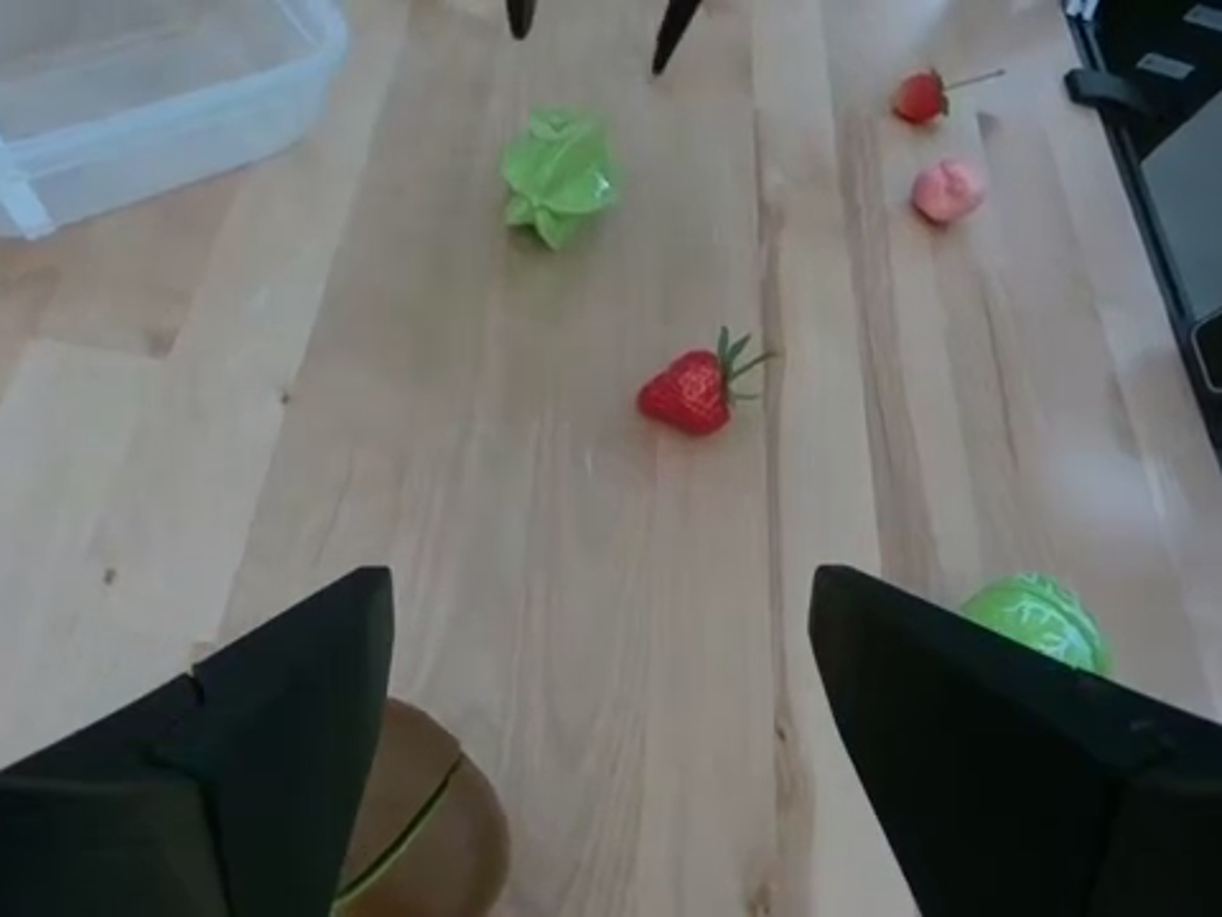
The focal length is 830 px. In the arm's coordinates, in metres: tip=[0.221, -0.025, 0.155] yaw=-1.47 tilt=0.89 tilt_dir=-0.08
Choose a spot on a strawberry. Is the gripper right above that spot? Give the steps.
Strawberry: at (686, 398)
Going straight down, the gripper lands at: (470, 774)
Offset right in the picture ≈ 0.078 m
Offset up in the picture ≈ 0.140 m
Picture right, in the arm's axes = (cos(yaw), sin(yaw)) = (cos(-1.47), sin(-1.47)) = (0.101, -0.995)
Picture up, in the arm's axes = (-sin(yaw), cos(yaw)) = (0.995, 0.101)
Move = offset right × picture right + offset up × picture up = 0.078 × (0.101, -0.995) + 0.140 × (0.995, 0.101) = (0.147, -0.063) m
Goal = tip + move = (0.221, -0.025) + (0.147, -0.063) = (0.368, -0.088) m
Distance to move = √(0.147² + (-0.063)²) = 0.160 m
Lined up (within 0.02 m)? 0.160 ≥ 0.02, so no
